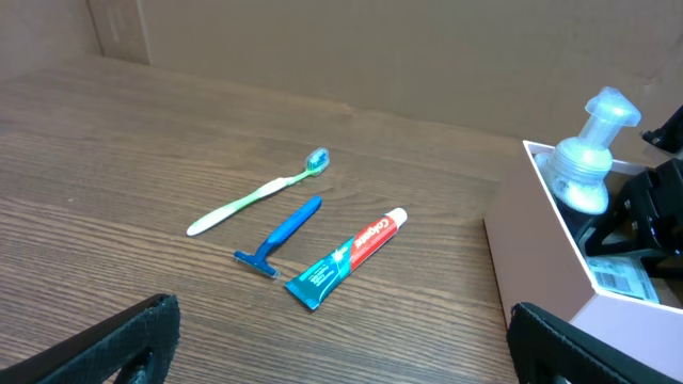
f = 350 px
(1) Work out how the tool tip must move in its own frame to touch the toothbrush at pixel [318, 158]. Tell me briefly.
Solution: You'd move 2.9 cm left, 7.3 cm down and 32.1 cm forward.
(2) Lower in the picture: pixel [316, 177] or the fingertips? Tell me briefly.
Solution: The fingertips are lower in the picture.
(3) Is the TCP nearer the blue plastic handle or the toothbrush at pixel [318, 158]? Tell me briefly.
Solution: the blue plastic handle
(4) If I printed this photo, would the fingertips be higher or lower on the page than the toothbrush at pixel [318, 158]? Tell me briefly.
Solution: The fingertips are lower in the photo.
